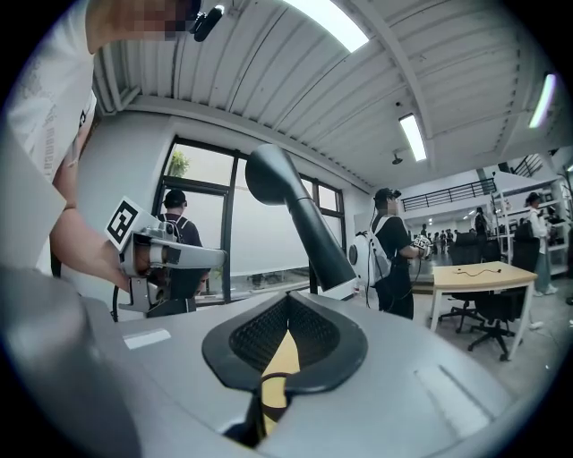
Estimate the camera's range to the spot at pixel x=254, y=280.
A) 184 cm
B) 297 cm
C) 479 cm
A)

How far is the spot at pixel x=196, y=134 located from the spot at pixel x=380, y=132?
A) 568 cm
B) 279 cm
B)

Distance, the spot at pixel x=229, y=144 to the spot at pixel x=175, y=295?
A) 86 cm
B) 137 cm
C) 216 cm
C)

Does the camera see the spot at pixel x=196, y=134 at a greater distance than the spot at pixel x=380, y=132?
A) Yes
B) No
B)

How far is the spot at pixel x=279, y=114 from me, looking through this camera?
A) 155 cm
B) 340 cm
A)

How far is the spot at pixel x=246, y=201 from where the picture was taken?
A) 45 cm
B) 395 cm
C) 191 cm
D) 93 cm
C)

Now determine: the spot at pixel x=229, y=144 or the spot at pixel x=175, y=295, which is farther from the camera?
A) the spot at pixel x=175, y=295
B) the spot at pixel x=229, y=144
B)

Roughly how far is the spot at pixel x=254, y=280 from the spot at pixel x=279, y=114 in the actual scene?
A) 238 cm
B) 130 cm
A)

